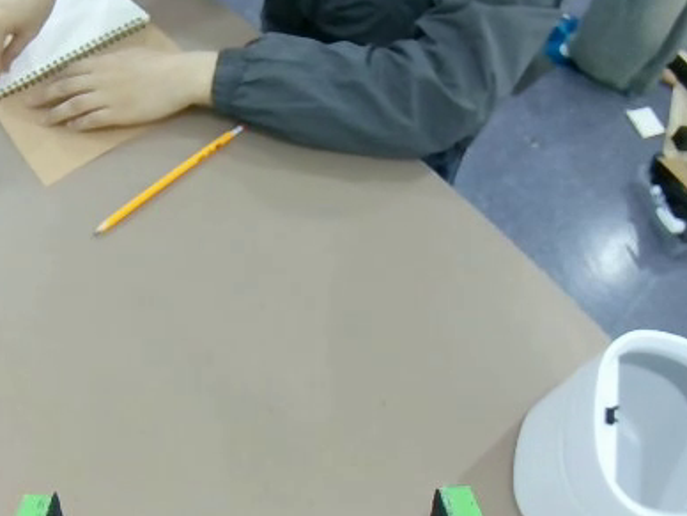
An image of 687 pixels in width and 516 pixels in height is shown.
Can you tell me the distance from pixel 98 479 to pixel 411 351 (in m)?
0.27

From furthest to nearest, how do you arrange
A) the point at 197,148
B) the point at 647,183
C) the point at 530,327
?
the point at 647,183 > the point at 197,148 > the point at 530,327

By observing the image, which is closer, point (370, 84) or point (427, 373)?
point (427, 373)

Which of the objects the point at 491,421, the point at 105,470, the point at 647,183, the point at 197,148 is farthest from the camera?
the point at 647,183

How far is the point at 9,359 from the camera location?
47.3 centimetres

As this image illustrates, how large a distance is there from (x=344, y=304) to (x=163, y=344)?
0.505 feet

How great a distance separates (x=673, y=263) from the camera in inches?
70.82

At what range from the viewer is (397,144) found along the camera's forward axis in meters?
0.60

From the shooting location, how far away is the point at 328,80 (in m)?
0.57

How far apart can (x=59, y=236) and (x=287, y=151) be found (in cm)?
23.0

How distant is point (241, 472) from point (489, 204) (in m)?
1.45

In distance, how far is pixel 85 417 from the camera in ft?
1.51

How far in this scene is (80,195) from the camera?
560mm

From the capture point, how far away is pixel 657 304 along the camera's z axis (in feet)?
5.63

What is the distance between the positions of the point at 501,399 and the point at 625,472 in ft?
0.42

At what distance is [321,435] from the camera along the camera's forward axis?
48.2cm

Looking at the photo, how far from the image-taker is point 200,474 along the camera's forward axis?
45.3cm

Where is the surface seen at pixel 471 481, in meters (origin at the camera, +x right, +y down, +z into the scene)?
(0.105, 0.172, 0.481)

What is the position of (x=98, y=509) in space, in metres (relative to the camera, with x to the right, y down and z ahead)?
(-0.179, 0.185, 0.426)

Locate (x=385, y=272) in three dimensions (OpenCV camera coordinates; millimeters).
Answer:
(37, 12, 564)

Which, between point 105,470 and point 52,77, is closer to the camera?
point 105,470

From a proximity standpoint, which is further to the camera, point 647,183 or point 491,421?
point 647,183
